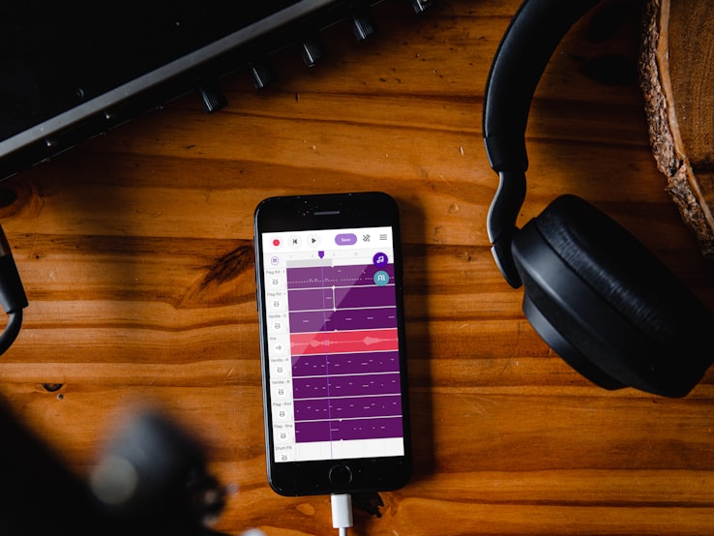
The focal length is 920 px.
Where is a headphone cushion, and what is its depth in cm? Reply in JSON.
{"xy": [613, 302], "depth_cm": 37.3}
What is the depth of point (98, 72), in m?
0.392
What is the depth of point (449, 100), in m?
0.447
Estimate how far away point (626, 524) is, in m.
0.451
